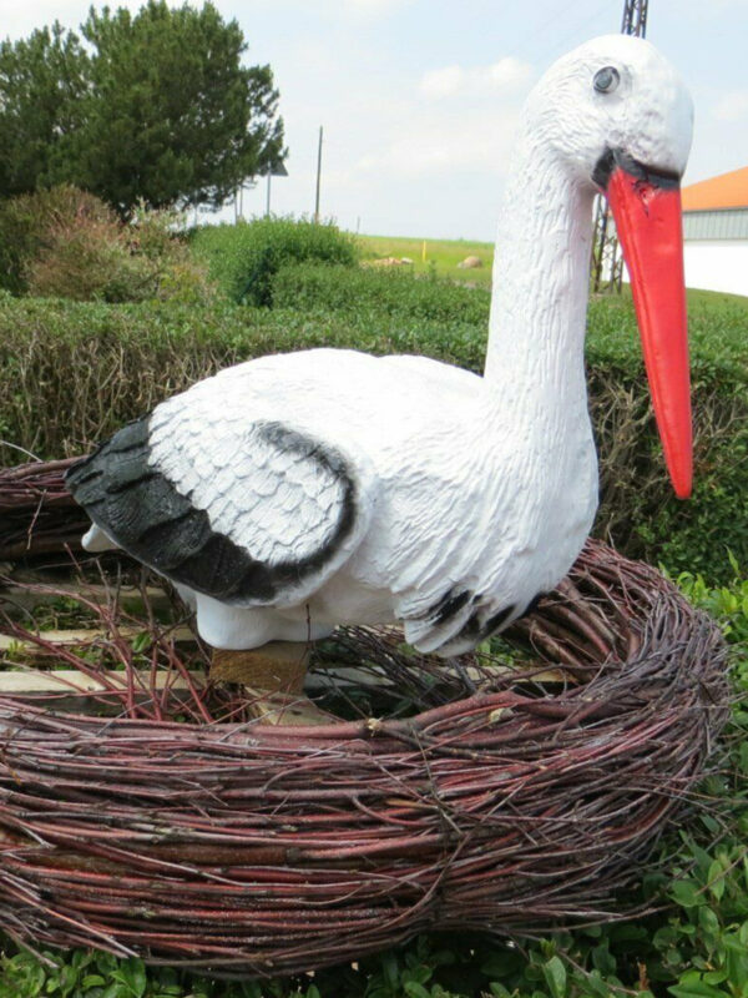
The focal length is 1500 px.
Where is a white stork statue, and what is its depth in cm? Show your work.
Position in the image: (421, 429)
Opposite edges: (197, 624), (691, 130)
Apparent size = sqrt((691 - 197)**2 + (624 - 130)**2) = 699 px
True size ~ 68.0 cm
Distance from the camera = focal length * true size / apparent size = 1500 * 68.0 / 699 = 145.9 cm
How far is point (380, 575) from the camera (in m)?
1.476
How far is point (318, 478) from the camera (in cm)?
144.2
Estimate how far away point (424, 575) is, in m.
1.460
